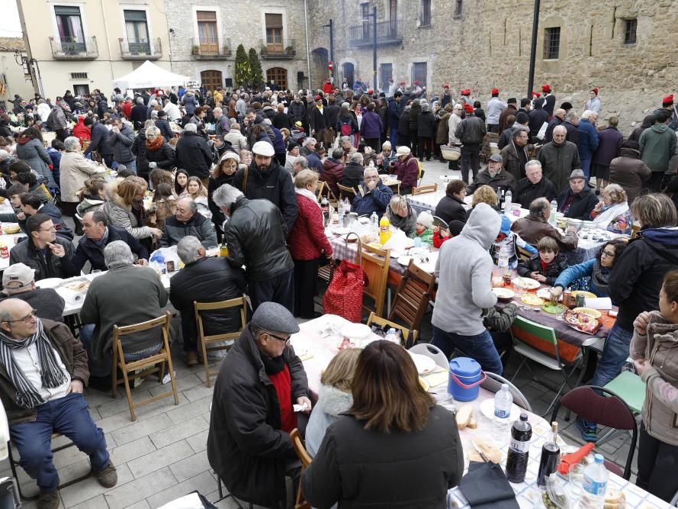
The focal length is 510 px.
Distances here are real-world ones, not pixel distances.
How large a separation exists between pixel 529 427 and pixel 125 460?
2.84 metres

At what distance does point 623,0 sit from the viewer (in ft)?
45.0

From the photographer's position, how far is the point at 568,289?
4277 millimetres

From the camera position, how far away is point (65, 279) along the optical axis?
4.82 m

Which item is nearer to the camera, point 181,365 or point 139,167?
point 181,365

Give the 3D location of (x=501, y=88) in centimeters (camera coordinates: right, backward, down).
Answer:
(586, -1820, -597)

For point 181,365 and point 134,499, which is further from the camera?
point 181,365

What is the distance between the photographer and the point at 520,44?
673 inches

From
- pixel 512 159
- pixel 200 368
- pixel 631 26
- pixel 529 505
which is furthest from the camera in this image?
pixel 631 26

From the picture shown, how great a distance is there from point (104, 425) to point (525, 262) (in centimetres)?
386

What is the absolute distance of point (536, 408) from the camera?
161 inches

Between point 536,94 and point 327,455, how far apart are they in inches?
648

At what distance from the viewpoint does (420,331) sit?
5.29 meters

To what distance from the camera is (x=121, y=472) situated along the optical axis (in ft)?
11.7

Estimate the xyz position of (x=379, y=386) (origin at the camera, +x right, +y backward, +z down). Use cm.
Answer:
(14, -177, 46)

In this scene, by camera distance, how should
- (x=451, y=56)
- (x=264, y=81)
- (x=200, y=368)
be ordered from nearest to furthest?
(x=200, y=368) < (x=451, y=56) < (x=264, y=81)

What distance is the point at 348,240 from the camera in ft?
18.4

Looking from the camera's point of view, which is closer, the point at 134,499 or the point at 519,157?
the point at 134,499

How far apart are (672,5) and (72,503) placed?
52.0 feet

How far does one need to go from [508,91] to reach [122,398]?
56.2 feet

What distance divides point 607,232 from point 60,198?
856 cm

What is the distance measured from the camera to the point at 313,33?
30172 millimetres

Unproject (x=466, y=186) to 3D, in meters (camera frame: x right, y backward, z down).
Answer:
(1.48, -5.87, -0.79)
